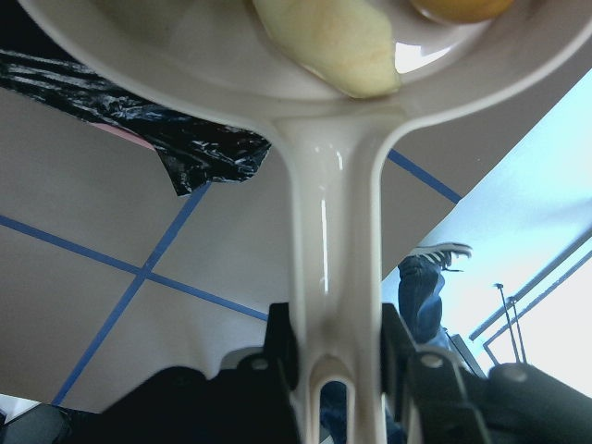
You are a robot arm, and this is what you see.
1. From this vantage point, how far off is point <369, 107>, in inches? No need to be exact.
about 6 inches
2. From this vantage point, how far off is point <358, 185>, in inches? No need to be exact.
about 6 inches
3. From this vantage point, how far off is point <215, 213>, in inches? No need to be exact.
about 16 inches
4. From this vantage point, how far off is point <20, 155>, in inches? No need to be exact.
about 13 inches
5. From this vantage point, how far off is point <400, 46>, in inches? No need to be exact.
about 7 inches
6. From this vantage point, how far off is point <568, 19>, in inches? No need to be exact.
about 6 inches
